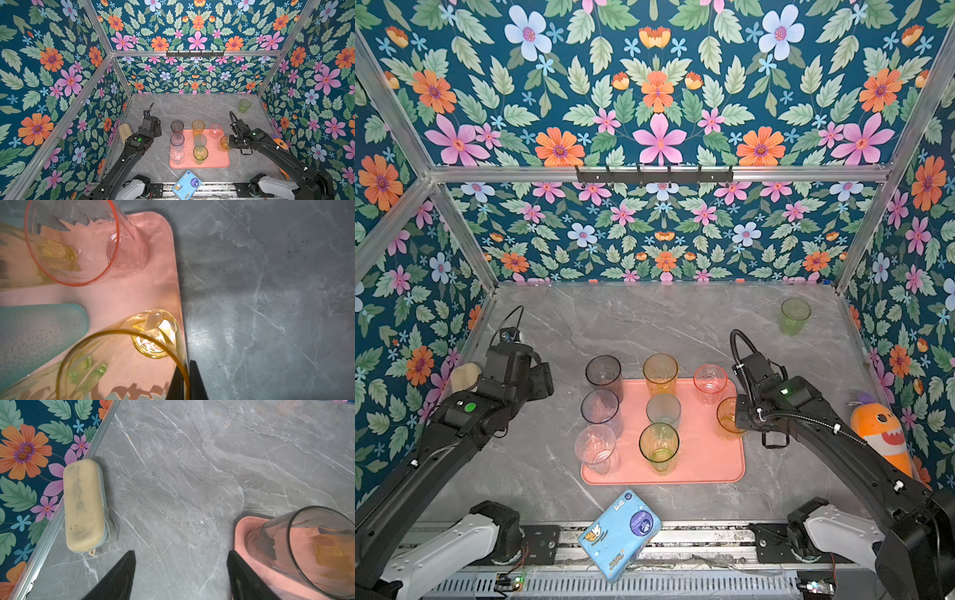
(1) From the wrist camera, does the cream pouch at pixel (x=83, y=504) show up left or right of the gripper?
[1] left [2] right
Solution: [1]
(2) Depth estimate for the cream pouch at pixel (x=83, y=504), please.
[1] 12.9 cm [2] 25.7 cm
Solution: [2]
